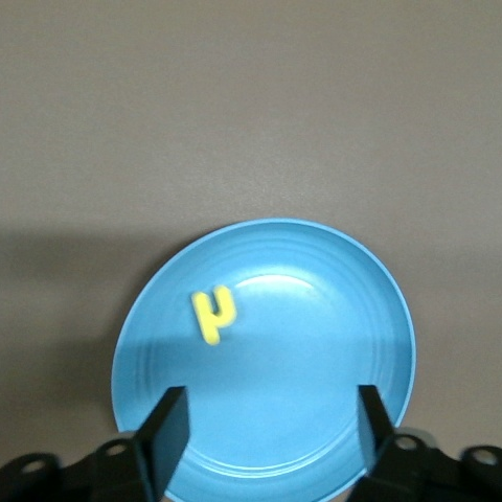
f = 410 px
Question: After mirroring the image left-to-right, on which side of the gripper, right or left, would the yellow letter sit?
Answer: right

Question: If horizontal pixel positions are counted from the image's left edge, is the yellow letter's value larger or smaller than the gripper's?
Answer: smaller

